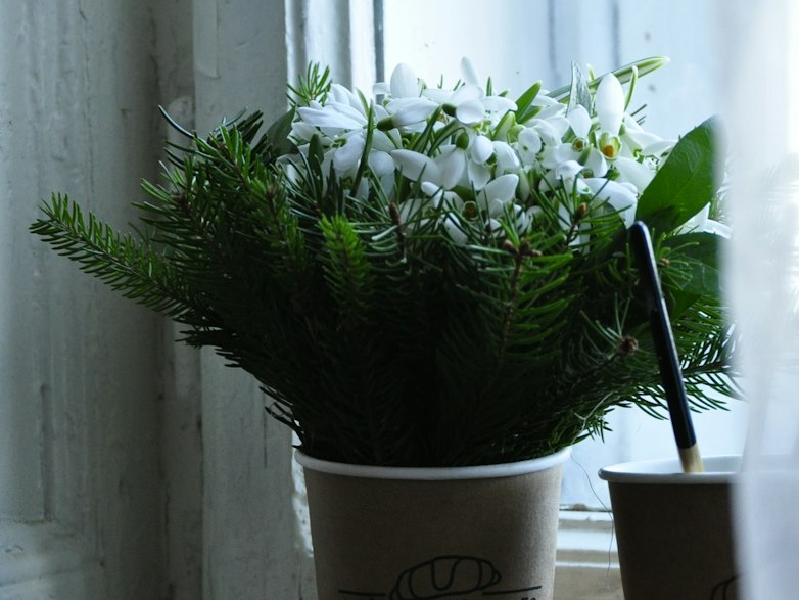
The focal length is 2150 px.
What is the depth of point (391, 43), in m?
0.88
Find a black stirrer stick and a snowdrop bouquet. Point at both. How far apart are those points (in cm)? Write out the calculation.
Black stirrer stick: pixel (665, 349), depth ~ 68.7 cm
Snowdrop bouquet: pixel (432, 262), depth ~ 70.5 cm
Gap in the image plane ~ 8.0 cm
Depth gap = 70.5 - 68.7 = 1.8 cm
Total distance = sqrt(gap in the image plane**2 + depth gap**2) = sqrt(8.0**2 + 1.8**2) = 8.2 cm
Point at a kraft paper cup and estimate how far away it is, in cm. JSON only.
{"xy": [711, 568], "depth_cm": 68.5}
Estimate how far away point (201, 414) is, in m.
0.89
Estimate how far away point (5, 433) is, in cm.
82.6
